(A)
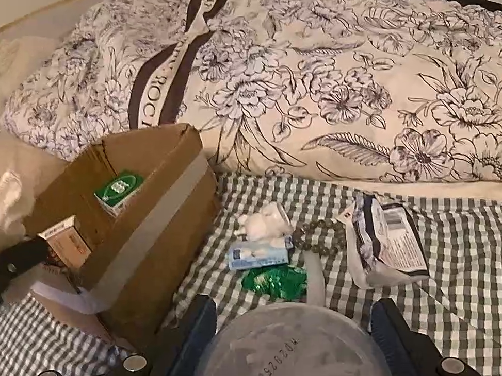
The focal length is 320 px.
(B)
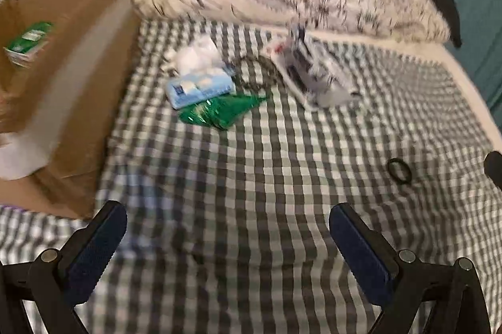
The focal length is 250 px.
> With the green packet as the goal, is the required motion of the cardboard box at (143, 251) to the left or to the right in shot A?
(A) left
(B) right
B
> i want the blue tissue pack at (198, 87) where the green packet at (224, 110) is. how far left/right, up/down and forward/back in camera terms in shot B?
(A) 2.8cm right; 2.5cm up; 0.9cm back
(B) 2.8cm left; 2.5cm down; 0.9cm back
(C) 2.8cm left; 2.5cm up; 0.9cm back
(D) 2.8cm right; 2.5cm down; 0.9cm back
D
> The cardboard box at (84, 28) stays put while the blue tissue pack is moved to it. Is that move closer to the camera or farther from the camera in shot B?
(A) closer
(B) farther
A
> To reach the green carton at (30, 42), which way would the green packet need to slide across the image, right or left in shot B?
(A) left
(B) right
A
